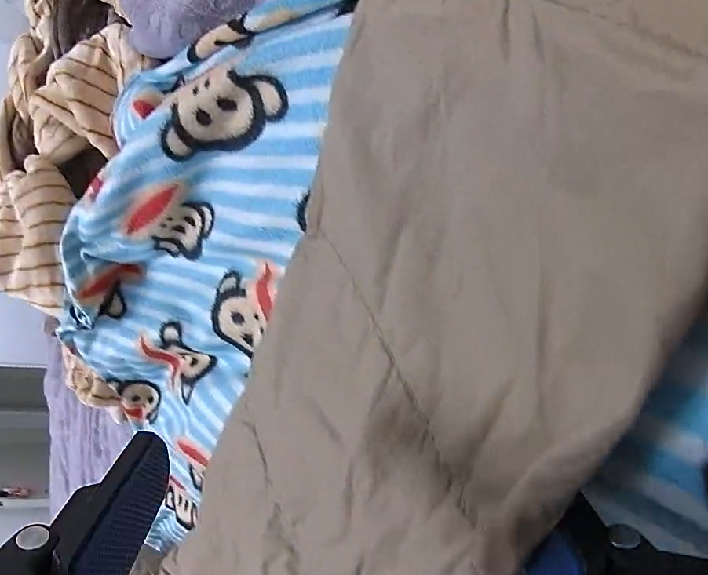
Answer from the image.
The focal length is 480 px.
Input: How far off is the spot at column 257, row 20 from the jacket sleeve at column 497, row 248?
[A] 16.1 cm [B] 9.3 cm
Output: A
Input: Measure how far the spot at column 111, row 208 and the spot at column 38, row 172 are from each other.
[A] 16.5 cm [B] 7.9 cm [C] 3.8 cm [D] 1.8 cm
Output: A
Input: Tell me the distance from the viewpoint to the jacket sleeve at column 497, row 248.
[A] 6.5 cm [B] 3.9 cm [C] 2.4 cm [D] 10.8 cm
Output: D
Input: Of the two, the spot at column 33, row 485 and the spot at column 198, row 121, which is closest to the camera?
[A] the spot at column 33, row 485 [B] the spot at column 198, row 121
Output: B
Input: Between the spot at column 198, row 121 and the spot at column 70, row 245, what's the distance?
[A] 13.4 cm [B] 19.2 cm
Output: B
